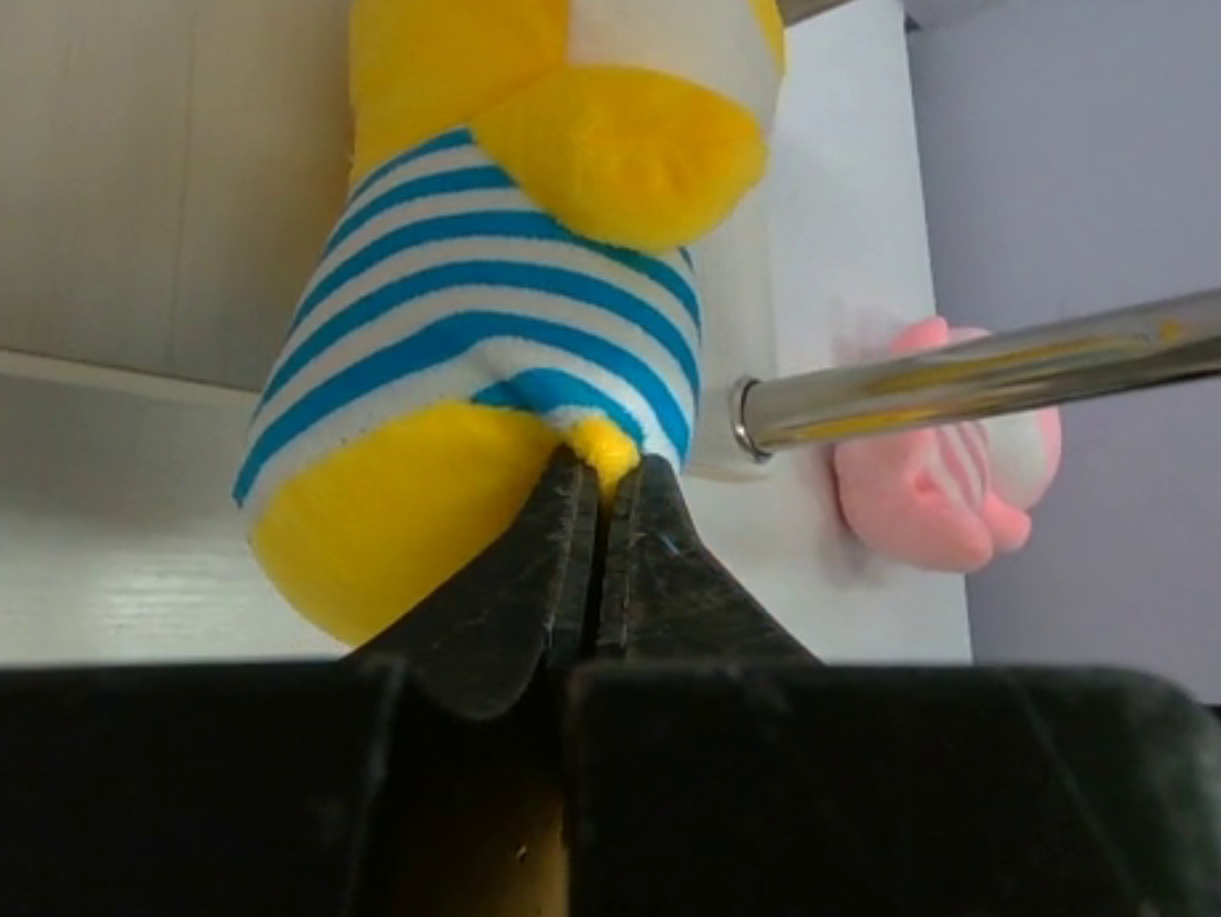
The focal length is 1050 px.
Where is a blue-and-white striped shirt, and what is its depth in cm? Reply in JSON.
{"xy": [449, 291], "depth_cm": 14.8}
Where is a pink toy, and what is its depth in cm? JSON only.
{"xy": [942, 494], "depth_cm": 51.0}
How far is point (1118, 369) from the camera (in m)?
0.29
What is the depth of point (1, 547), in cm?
22.3
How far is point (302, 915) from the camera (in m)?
0.03
